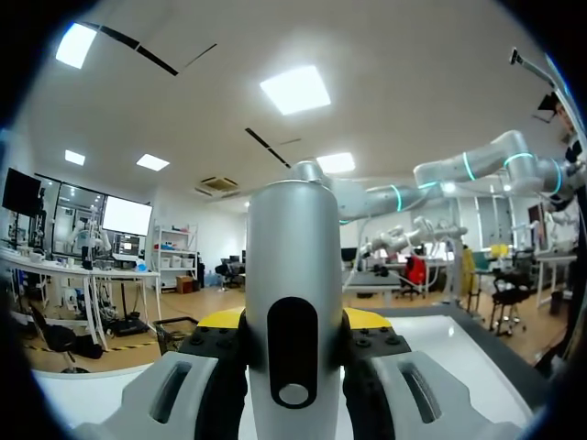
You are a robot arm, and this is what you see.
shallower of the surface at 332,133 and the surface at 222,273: the surface at 332,133
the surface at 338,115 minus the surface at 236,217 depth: -3.89 m
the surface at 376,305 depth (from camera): 3.17 m
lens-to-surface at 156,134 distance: 2.08 m
